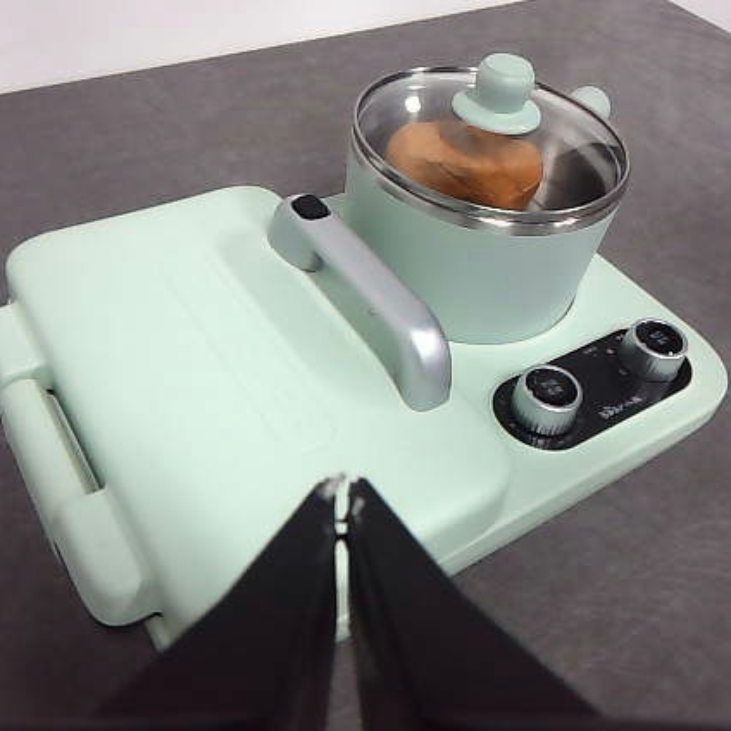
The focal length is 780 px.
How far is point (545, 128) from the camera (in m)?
0.49
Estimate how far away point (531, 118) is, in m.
0.43
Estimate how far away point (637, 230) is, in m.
0.65
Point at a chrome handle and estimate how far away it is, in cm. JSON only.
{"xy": [312, 238], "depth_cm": 39.2}
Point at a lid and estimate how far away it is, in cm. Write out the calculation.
Location: (480, 145)
Endpoints: (354, 143), (621, 143)
Apparent size = 621 - 354 = 267 px
True size ~ 15.5 cm
Distance from the camera = focal length * true size / apparent size = 780 * 15.5 / 267 = 45.3 cm
